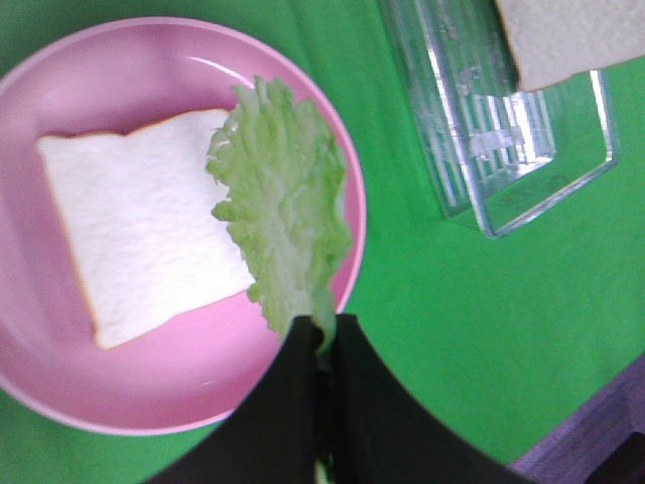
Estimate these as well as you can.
What distance separates point <93, 372> from point <470, 314>, in mm? Digits only.
267
Measured from the camera, is point <93, 372> farther than point <345, 310>? True or false?
False.
Depth to point <192, 21>, please. I need it in mm. Digits only.
245
How far apart are the bread slice seen at <142, 227> and the plate seen at <102, 61> in real space, point to point, in mm? Digits only.
83
Less than 300 mm between the lens and the bread slice seen at <142, 227>? True or false?
True.
Is point <470, 314> nearer to the point the photo was taken from than the plate seen at <102, 61>? True or false?
False.
Estimate the camera's range to point <234, 343>. I need it in mm. Digits only.
293
